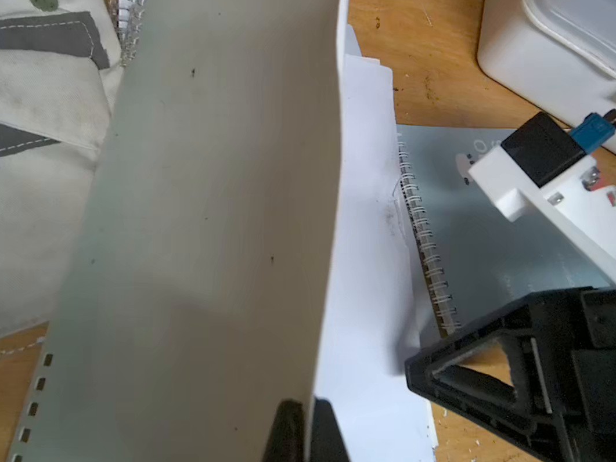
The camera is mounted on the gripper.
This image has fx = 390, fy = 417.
The distance from the camera to point (418,62) is 34.3 centimeters.
From where the picture was taken, the spiral binding at pixel (127,19) is about 23.7 centimeters away.
Looking at point (86,75) and point (485,40), the camera sits closer to point (86,75).
Point (357,317) sits 24.6 centimeters from the camera.
The segment joining the spiral binding at pixel (127,19) and point (485,40) has a length of 31.4 centimeters.
The distance separating point (357,317) and point (442,272) is roughly 7.3 centimeters.
